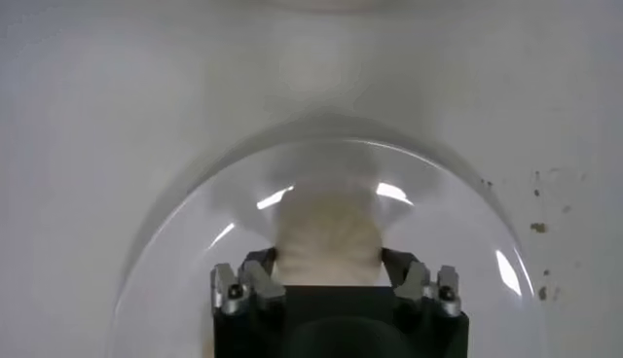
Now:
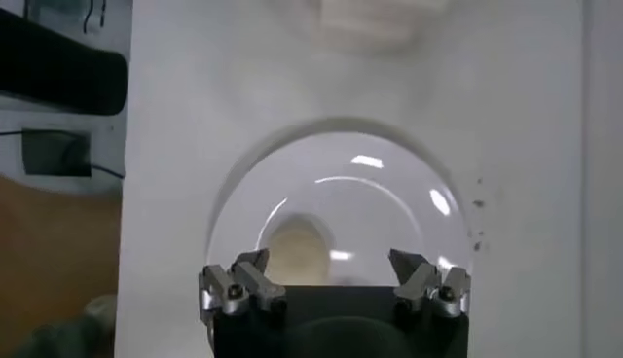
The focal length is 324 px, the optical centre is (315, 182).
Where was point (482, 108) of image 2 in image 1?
[529, 83]
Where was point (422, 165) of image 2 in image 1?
[452, 180]
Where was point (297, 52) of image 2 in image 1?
[242, 20]
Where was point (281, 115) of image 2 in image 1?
[225, 119]
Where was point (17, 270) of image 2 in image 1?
out of view
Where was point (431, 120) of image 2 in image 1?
[456, 107]
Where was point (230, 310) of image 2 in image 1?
on the gripper
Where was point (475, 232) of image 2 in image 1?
[536, 271]
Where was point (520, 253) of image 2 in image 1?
[606, 295]
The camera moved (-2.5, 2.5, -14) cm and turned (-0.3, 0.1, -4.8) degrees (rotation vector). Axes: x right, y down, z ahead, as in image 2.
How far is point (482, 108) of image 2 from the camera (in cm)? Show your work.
Match in image 1: (529, 83)
Lens distortion: small
With the camera's turn undone = (529, 83) rotated by (0.3, -0.1, 4.8) degrees = (536, 100)
Shift in x = 536 − 482 = 54 px
Pixels from centre = 536 − 315 = 221 px
Depth = (focal length × move right − pixels from centre × move ahead) / shift = (324 × (-2.5) − 221 × (-14)) / 54 = (-810 − (-3094)) / 54 = 2284 / 54 = 42.3 cm
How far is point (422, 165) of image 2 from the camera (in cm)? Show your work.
Match in image 1: (452, 180)
Lens distortion: small
With the camera's turn undone = (452, 180) rotated by (0.3, -0.1, 4.8) degrees = (451, 190)
Shift in x = 451 − 422 = 29 px
Pixels from centre = 451 − 315 = 136 px
Depth = (focal length × move right − pixels from centre × move ahead) / shift = (324 × (-2.5) − 136 × (-14)) / 29 = (-810 − (-1904)) / 29 = 1094 / 29 = 37.7 cm
